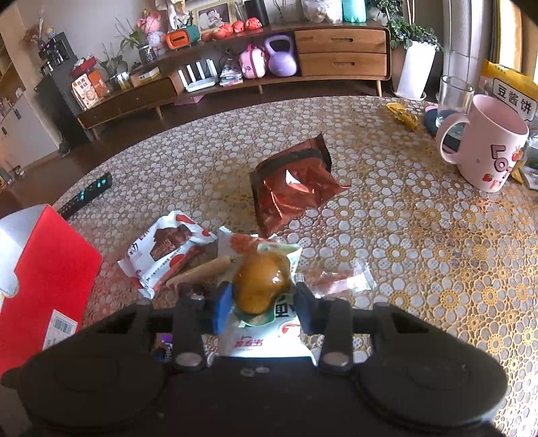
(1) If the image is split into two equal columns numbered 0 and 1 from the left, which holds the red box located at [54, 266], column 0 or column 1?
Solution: column 0
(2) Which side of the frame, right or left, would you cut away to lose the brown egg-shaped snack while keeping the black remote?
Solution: right
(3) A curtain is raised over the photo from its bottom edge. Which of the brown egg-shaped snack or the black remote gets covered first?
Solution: the brown egg-shaped snack
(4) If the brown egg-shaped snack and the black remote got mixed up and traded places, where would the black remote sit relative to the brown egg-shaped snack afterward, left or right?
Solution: right
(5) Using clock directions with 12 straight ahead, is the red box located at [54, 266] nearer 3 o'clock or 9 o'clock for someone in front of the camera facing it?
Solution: 3 o'clock
